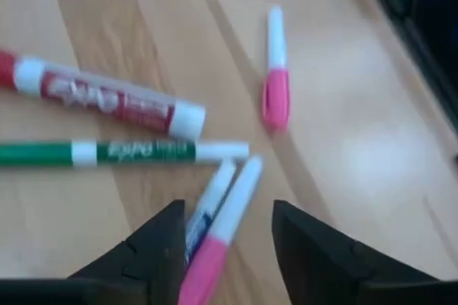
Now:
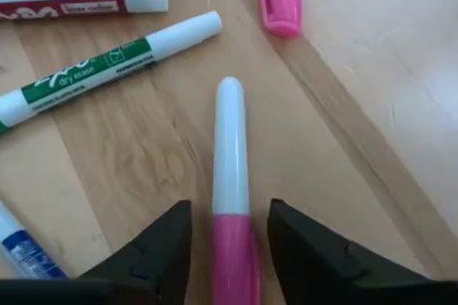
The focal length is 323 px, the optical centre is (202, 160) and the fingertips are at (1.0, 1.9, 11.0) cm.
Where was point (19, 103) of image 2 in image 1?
[92, 153]
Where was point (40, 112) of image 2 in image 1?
[103, 161]
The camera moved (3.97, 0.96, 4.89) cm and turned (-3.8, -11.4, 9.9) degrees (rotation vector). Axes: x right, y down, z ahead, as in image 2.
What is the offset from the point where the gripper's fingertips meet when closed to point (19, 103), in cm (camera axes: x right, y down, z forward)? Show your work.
Same point in image 1: (92, 153)
Lens distortion: small
With the camera's turn undone = (92, 153) rotated by (3.8, 11.4, -9.9) degrees = (158, 145)
Shift in x = 158 - 19 = 139 px
Pixels from centre = 158 - 202 = -44 px
Depth = (focal length * move right - pixels from centre * move ahead) / shift = (323 * 3.97 - (-44) * 4.89) / 139 = (1282.31 - (-215.16)) / 139 = 1497.47 / 139 = 10.8 cm
Right of the camera = (x - centre x) * depth / focal length = (19 - 202) * 10.8 / 323 = -6.1 cm
Down from the camera = (y - centre y) * depth / focal length = (103 - 160) * 10.8 / 323 = -1.9 cm
Offset = (right, down, depth) - fingertips = (-6.1, -1.9, 10.8) - (1.0, 1.9, 11.0) = (-7.1, -3.8, -0.2) cm
Between the fingers? no
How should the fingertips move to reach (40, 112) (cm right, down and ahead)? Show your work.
Same point in image 1: (103, 161)
Lens distortion: small
With the camera's turn undone = (103, 161) rotated by (3.8, 11.4, -9.9) degrees = (170, 151)
Shift in x = 170 - 40 = 130 px
Pixels from centre = 170 - 202 = -32 px
Depth = (focal length * move right - pixels from centre * move ahead) / shift = (323 * 3.97 - (-32) * 4.89) / 130 = (1282.31 - (-156.48)) / 130 = 1438.79 / 130 = 11.1 cm
Right of the camera = (x - centre x) * depth / focal length = (40 - 202) * 11.1 / 323 = -5.6 cm
Down from the camera = (y - centre y) * depth / focal length = (112 - 160) * 11.1 / 323 = -1.6 cm
Offset = (right, down, depth) - fingertips = (-5.6, -1.6, 11.1) - (1.0, 1.9, 11.0) = (-6.6, -3.5, 0.1) cm
Between the fingers? no
